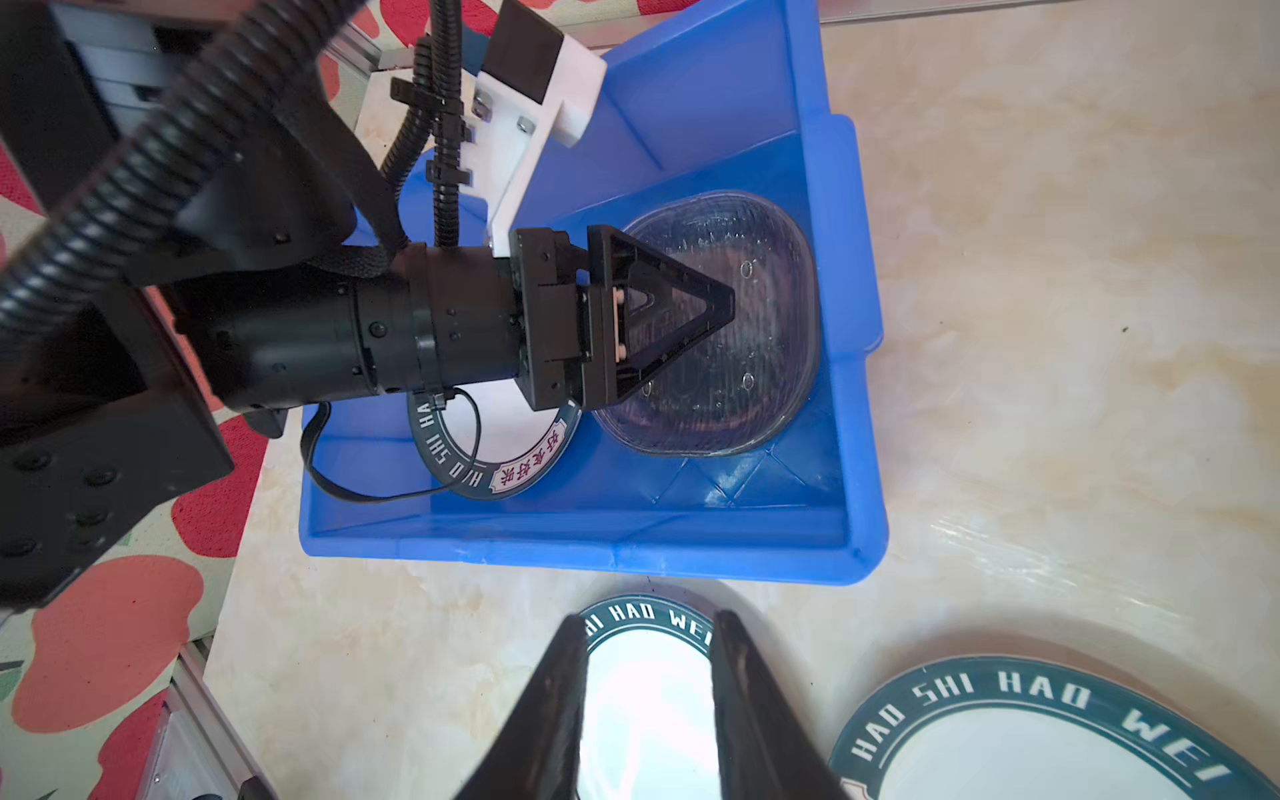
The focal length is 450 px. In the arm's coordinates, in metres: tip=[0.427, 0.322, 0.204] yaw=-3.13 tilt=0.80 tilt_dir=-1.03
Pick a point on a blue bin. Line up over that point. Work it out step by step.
Blue bin: at (713, 115)
Where the gripper would land: (747, 565)
Offset right in the image: about -0.019 m
Offset up in the image: about 0.227 m
Image right, in the arm's axes = (cos(yaw), sin(yaw)) = (cos(-3.13), sin(-3.13)) = (-1.000, -0.012)
Image up, in the arm's axes = (-sin(yaw), cos(yaw)) = (0.012, -1.000)
Move = offset right * image right + offset up * image up = -0.019 * (-1.000, -0.012) + 0.227 * (0.012, -1.000) = (0.022, -0.227) m
Target = tip + move = (0.427, 0.322) + (0.022, -0.227) = (0.449, 0.095) m
Length of the move = sqrt(0.022^2 + (-0.227)^2) = 0.228 m
Lined up to begin with (within 0.02 m)? 0.228 >= 0.02, so no
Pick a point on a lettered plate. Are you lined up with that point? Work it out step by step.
Lettered plate: at (984, 726)
Where the gripper would land: (747, 565)
Offset right in the image: about 0.080 m
Offset up in the image: about -0.075 m
Image right, in the arm's axes = (cos(yaw), sin(yaw)) = (cos(-3.13), sin(-3.13)) = (-1.000, -0.012)
Image up, in the arm's axes = (-sin(yaw), cos(yaw)) = (0.012, -1.000)
Move = offset right * image right + offset up * image up = 0.080 * (-1.000, -0.012) + (-0.075) * (0.012, -1.000) = (-0.081, 0.074) m
Target = tip + move = (0.427, 0.322) + (-0.081, 0.074) = (0.346, 0.396) m
Length of the move = sqrt((-0.081)^2 + 0.074^2) = 0.110 m
Lined up (within 0.02 m)? 0.110 >= 0.02, so no
